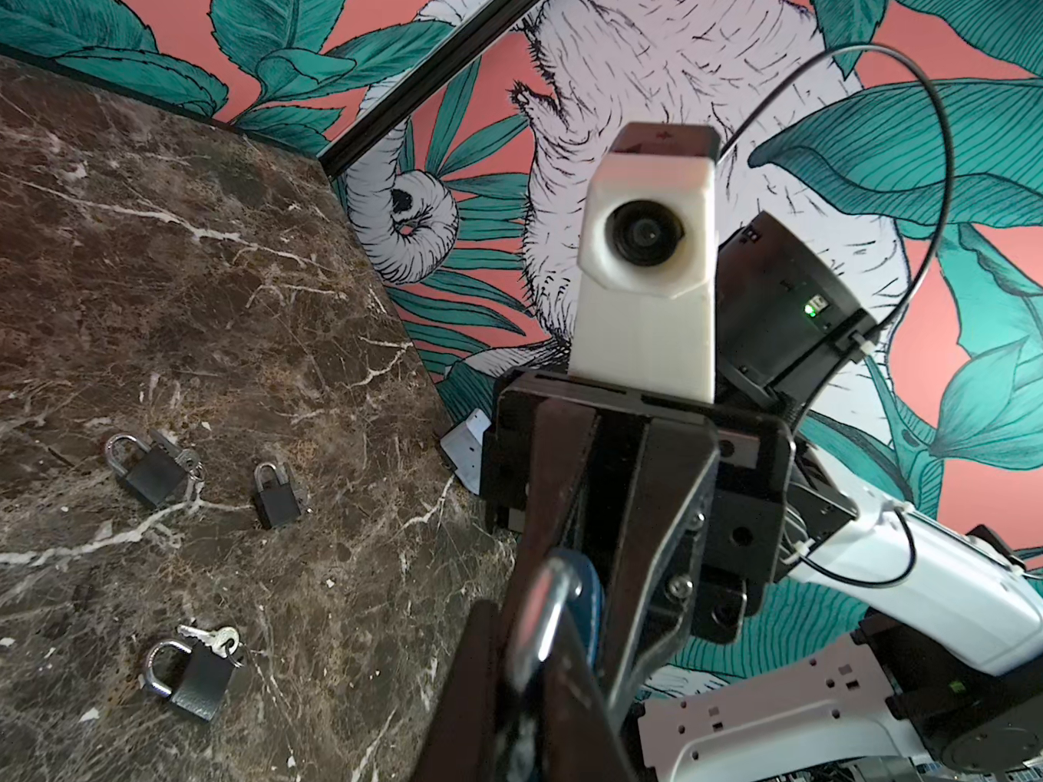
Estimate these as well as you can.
- Give me the depth of the padlock near [199, 690]. Give it in metres. No need to be exact.
- Estimated at 0.31 m.
- longest dimension the padlock near [199, 690]
Give it in metres. No need to be exact.
- It's about 0.05 m long.
